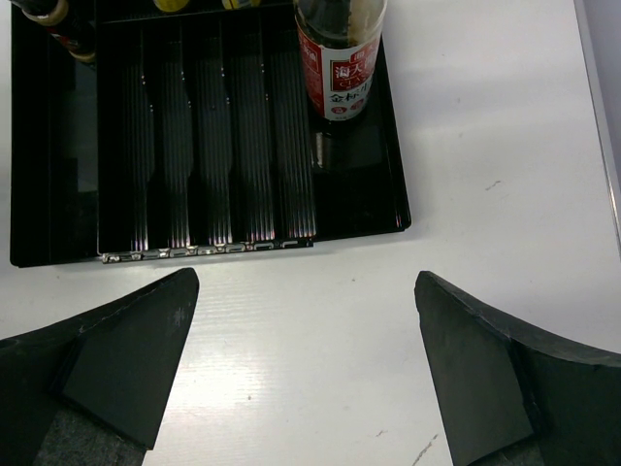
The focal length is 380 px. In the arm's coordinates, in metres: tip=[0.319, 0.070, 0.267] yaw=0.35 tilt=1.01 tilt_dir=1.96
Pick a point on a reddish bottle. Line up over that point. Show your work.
Reddish bottle: at (340, 31)
Going straight down, the gripper lands at: (330, 282)
Error right in the picture ≈ 0.014 m
Error up in the picture ≈ 0.165 m
Picture right, in the arm's axes = (cos(yaw), sin(yaw)) = (cos(0.35), sin(0.35)) = (0.939, 0.343)
Picture up, in the arm's axes = (-sin(yaw), cos(yaw)) = (-0.343, 0.939)
Move = error right × picture right + error up × picture up = 0.014 × (0.939, 0.343) + 0.165 × (-0.343, 0.939) = (-0.043, 0.160) m
Goal = tip + move = (0.319, 0.070) + (-0.043, 0.160) = (0.276, 0.230) m
Distance to move = √((-0.043)² + 0.160²) = 0.166 m
Lined up before the move (within 0.02 m)? 0.166 ≥ 0.02, so no
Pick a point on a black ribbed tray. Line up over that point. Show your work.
Black ribbed tray: at (212, 159)
Going straight down, the gripper lands at: (330, 282)
Error right in the picture ≈ -0.129 m
Error up in the picture ≈ 0.132 m
Picture right, in the arm's axes = (cos(yaw), sin(yaw)) = (cos(0.35), sin(0.35)) = (0.939, 0.343)
Picture up, in the arm's axes = (-sin(yaw), cos(yaw)) = (-0.343, 0.939)
Move = error right × picture right + error up × picture up = -0.129 × (0.939, 0.343) + 0.132 × (-0.343, 0.939) = (-0.166, 0.080) m
Goal = tip + move = (0.319, 0.070) + (-0.166, 0.080) = (0.153, 0.150) m
Distance to move = √((-0.166)² + 0.080²) = 0.184 m
Lined up before the move (within 0.02 m)? 0.184 ≥ 0.02, so no
